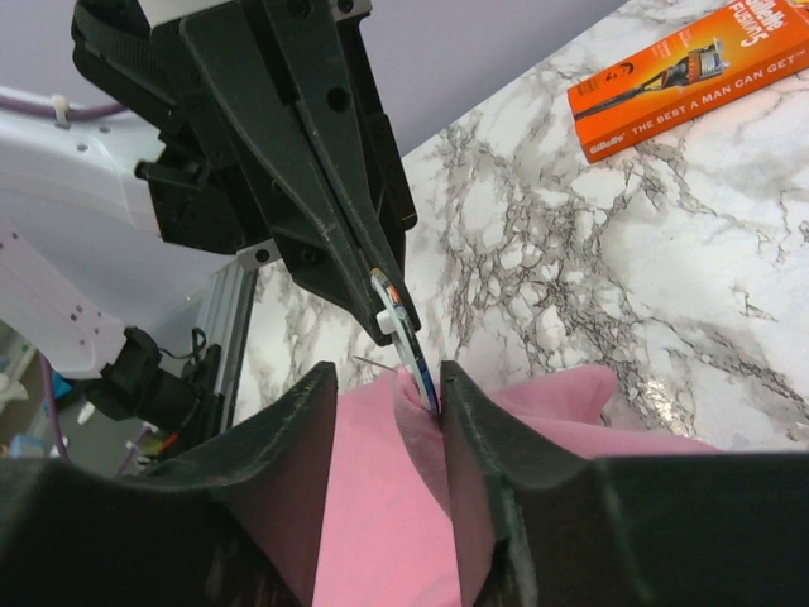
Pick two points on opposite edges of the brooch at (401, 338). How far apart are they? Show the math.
True size ≈ 4.4 cm
Opposite edges: (372, 272), (435, 413)
Size in the image = √((435 - 372)² + (413 - 272)²) = 154 px
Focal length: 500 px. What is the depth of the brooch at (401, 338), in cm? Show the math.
Depth = focal length · true size / size in the image = 500 · 4.4 / 154 = 14.3 cm
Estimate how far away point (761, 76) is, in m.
0.382
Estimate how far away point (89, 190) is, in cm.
30.1
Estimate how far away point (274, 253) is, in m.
0.214
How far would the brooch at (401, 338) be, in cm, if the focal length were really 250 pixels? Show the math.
Depth = focal length · true size / size in the image = 250 · 4.4 / 154 = 7.1 cm
